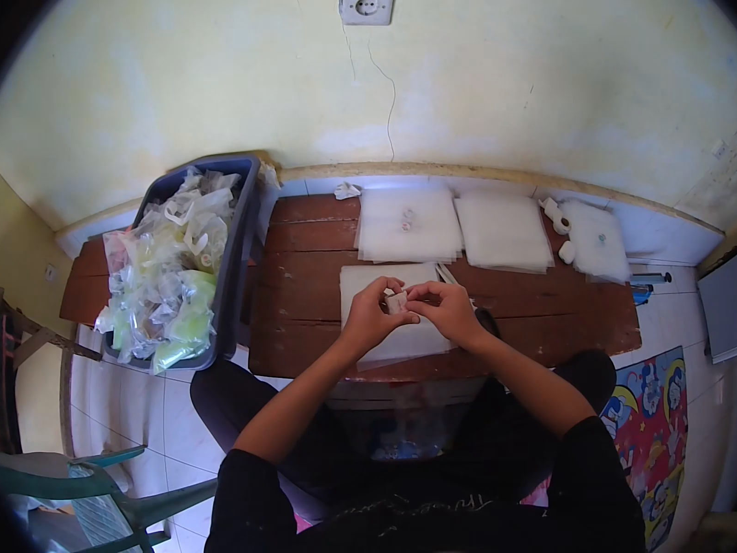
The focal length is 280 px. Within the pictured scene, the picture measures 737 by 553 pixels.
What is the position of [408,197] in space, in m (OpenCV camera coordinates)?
(0.095, -0.188, 0.655)

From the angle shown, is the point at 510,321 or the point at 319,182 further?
the point at 319,182

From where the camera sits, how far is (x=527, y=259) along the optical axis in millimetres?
572

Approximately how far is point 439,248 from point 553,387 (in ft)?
1.221

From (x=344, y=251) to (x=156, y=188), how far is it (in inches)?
21.63

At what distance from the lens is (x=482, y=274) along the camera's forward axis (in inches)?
22.65

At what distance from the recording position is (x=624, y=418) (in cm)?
62.3

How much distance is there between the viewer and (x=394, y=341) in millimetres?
558

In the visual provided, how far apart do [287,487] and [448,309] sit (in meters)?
0.394

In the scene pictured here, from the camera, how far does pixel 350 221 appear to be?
2.110 ft

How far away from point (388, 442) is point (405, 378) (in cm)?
34.6

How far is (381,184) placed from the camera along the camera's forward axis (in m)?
0.658

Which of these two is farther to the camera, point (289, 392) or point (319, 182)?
point (319, 182)

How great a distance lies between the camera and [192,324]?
395 millimetres

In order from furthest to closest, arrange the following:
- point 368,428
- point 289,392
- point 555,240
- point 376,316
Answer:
point 368,428
point 555,240
point 376,316
point 289,392

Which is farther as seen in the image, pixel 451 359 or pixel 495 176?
pixel 495 176

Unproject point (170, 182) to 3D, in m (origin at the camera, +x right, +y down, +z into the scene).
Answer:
(-0.511, -0.245, 0.564)

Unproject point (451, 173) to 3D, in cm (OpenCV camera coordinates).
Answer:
(19.8, -25.2, 63.8)

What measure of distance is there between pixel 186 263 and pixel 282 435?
0.363 metres

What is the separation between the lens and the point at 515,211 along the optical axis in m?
0.639

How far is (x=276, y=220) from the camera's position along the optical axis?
0.664 m

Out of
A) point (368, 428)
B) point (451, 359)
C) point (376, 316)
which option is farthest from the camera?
point (368, 428)

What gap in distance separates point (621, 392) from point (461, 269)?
0.891 meters
